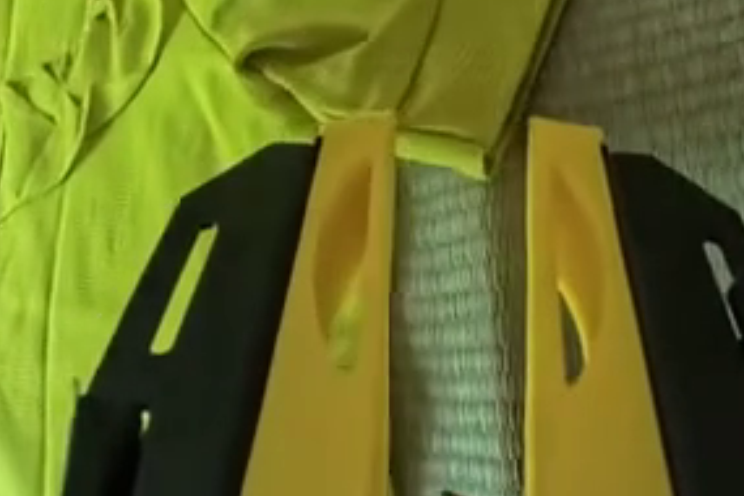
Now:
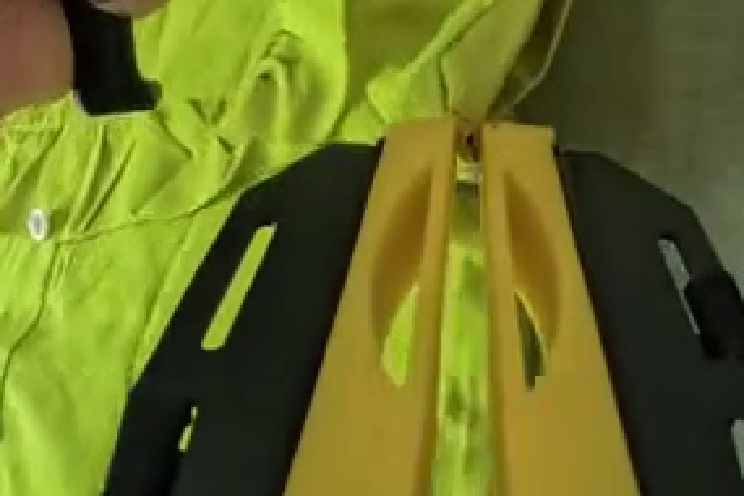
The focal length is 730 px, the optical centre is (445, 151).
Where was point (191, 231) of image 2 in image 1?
[68, 201]
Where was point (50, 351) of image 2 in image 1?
out of view
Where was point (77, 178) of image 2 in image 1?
out of view
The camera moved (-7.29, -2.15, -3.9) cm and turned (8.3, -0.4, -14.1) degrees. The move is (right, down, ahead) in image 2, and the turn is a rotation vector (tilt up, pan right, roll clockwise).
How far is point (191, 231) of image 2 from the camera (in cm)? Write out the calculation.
Same point in image 1: (68, 201)
Lens distortion: too large to triangulate
Depth ≈ 44.6 cm
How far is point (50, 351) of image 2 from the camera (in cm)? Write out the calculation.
Same point in image 1: out of view, so can't triangulate
Depth ≈ 45.3 cm
